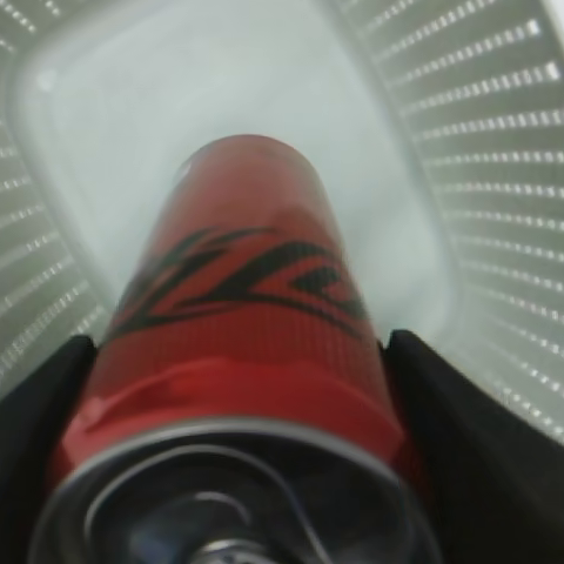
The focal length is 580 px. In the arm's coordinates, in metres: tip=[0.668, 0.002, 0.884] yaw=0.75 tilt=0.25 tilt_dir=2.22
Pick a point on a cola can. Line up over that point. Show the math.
Cola can: at (240, 294)
Going straight down, the gripper lands at: (243, 381)
Offset right in the image: about -0.002 m
Offset up in the image: about 0.026 m
Image right, in the arm's axes = (cos(yaw), sin(yaw)) = (cos(0.75), sin(0.75)) = (0.732, 0.682)
Image up, in the arm's axes = (-sin(yaw), cos(yaw)) = (-0.682, 0.732)
Move = offset right * image right + offset up * image up = -0.002 * (0.732, 0.682) + 0.026 * (-0.682, 0.732) = (-0.019, 0.018) m
New position = tip + move = (0.668, 0.002) + (-0.019, 0.018) = (0.649, 0.020) m
Length of the move = sqrt((-0.019)^2 + 0.018^2) = 0.026 m
Lined up to begin with (within 0.02 m)? 0.026 >= 0.02, so no
